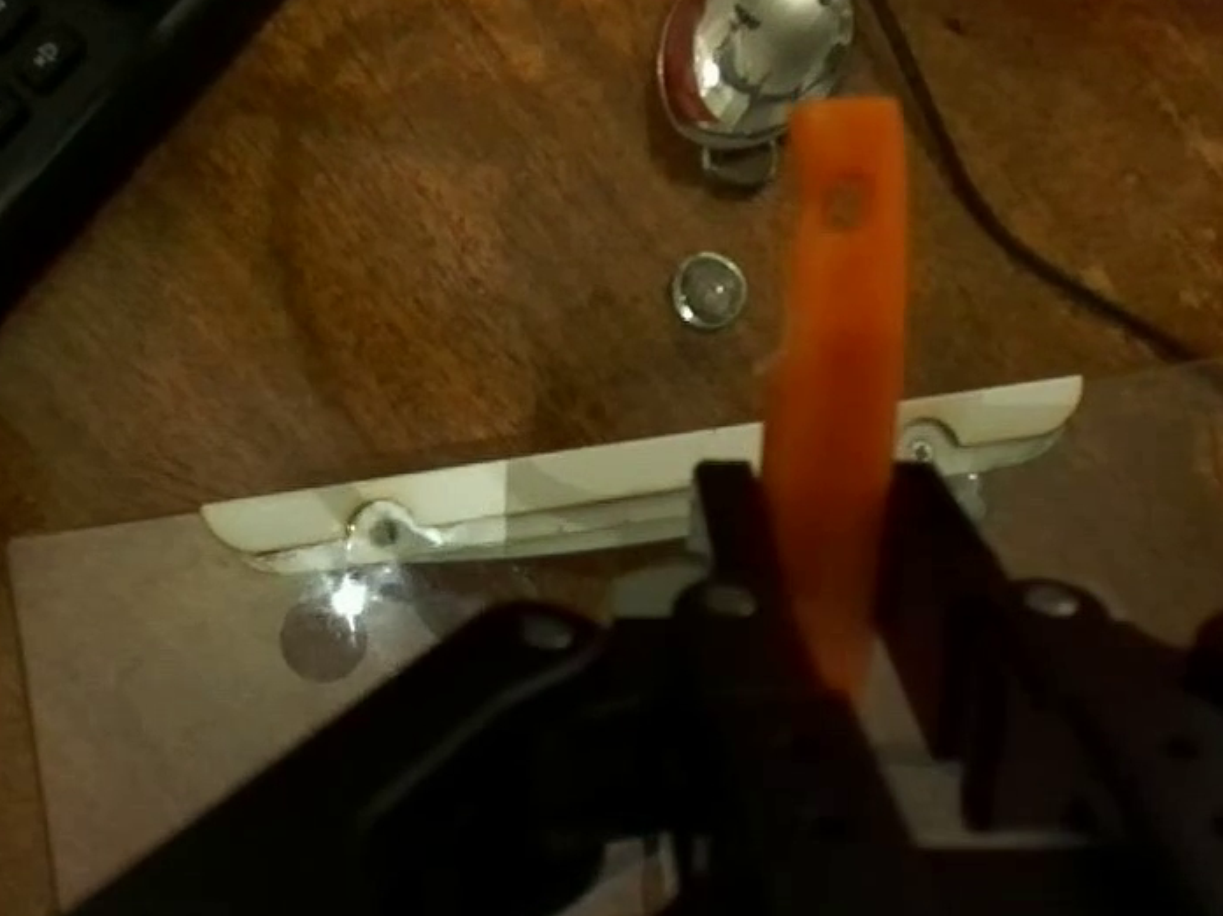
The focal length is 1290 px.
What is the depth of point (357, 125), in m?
0.321
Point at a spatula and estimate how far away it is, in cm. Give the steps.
Position in the image: (841, 357)
Edge pixels: (769, 390), (900, 401)
Apparent size = sqrt((900 - 769)^2 + (401 - 390)^2) = 131 px
Actual size: about 1.5 cm
Distance from the camera = focal length * actual size / apparent size = 1290 * 1.5 / 131 = 14.8 cm
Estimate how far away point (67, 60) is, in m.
0.293
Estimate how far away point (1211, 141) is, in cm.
33.5
